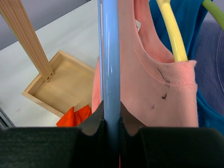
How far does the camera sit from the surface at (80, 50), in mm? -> 668 mm or so.
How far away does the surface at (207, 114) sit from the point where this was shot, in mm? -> Close to 161 mm.
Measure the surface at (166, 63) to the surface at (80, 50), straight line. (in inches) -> Somewhere around 23.5 in.
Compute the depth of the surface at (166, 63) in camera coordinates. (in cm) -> Roughly 13.0 cm.
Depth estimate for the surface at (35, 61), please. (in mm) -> 441 mm, roughly.
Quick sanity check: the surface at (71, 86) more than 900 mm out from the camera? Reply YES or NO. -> NO
